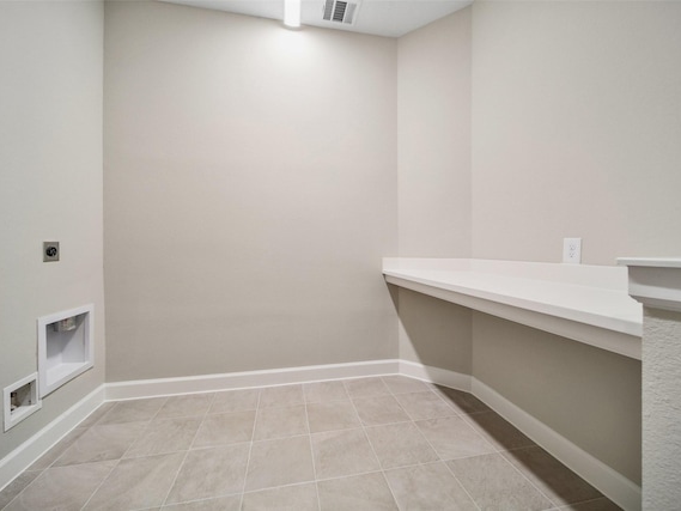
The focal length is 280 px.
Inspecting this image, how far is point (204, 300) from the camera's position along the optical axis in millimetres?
1919

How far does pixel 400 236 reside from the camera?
85.5 inches

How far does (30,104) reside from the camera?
4.20 ft

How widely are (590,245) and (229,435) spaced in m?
1.92

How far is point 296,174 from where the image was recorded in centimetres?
203

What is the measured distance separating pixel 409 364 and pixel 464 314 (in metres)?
0.57

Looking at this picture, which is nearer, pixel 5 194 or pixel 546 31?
pixel 5 194

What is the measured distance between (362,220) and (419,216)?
421 millimetres

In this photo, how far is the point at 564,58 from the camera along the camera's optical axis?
4.30 ft

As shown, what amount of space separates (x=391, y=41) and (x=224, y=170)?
1.58m

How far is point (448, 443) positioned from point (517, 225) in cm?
118

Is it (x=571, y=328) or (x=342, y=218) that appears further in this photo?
(x=342, y=218)

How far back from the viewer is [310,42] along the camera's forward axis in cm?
203

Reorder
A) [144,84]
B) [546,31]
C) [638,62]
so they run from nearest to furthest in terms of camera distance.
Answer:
1. [638,62]
2. [546,31]
3. [144,84]

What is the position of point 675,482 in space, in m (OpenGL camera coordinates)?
(0.67, -0.45, -0.57)

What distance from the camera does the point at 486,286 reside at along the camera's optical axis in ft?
4.20

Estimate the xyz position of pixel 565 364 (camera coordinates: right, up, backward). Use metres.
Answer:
(1.01, -0.49, -1.28)

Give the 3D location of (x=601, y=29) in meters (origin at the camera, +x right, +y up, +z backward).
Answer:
(1.05, 0.91, -1.15)

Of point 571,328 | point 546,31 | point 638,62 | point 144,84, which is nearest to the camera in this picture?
point 571,328

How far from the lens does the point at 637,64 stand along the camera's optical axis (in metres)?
1.04

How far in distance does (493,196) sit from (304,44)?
5.49ft

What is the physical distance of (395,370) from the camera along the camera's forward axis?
2173mm

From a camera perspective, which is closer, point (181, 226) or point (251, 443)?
point (251, 443)
